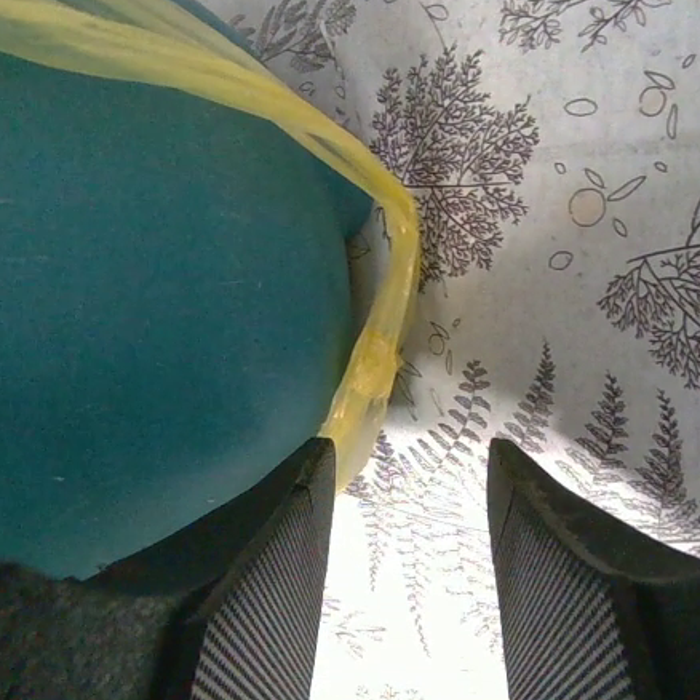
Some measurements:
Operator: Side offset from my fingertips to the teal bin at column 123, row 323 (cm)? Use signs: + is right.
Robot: -5.1
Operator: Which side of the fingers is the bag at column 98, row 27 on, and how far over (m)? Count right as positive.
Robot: -0.053
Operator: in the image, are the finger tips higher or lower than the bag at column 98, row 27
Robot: lower
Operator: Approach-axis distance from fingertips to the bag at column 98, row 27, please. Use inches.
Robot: 1.2
